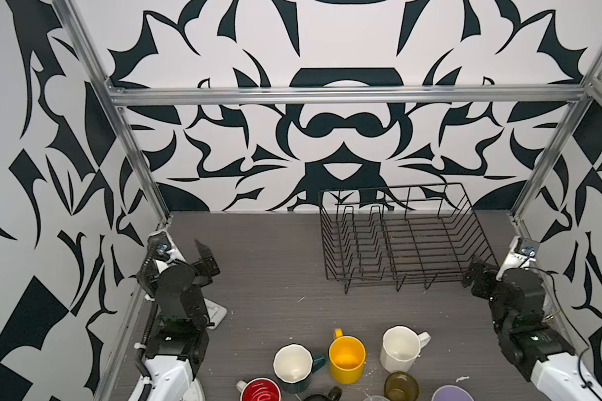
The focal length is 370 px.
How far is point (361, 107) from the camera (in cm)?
96.4
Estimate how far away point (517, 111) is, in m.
0.99
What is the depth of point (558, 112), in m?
1.00
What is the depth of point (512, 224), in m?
1.24
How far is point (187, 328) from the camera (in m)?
0.62
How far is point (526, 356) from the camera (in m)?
0.58
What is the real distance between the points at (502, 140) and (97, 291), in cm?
117.7
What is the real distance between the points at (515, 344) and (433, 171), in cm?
70.6
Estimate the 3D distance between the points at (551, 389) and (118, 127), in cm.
114.1
